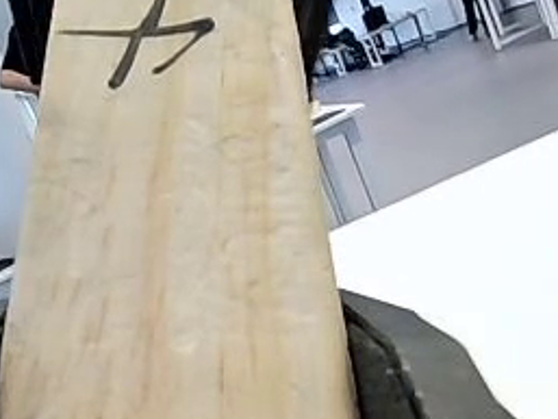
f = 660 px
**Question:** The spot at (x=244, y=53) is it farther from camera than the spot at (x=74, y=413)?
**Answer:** Yes

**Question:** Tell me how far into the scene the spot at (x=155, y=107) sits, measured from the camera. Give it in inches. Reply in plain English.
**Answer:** The z-distance from the camera to the spot at (x=155, y=107) is 3.8in.

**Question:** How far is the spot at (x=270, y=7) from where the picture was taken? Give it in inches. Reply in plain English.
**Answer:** The spot at (x=270, y=7) appears at a camera distance of 4.3in.

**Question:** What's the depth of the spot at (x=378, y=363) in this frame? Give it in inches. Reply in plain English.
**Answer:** Looking through the camera, the spot at (x=378, y=363) is about 2.9in away.

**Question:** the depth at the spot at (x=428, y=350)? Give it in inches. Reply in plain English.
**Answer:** The spot at (x=428, y=350) is at a depth of 3.0in.

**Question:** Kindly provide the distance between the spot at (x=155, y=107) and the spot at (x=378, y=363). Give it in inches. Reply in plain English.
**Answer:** From the spot at (x=155, y=107) to the spot at (x=378, y=363) it is 1.9in.

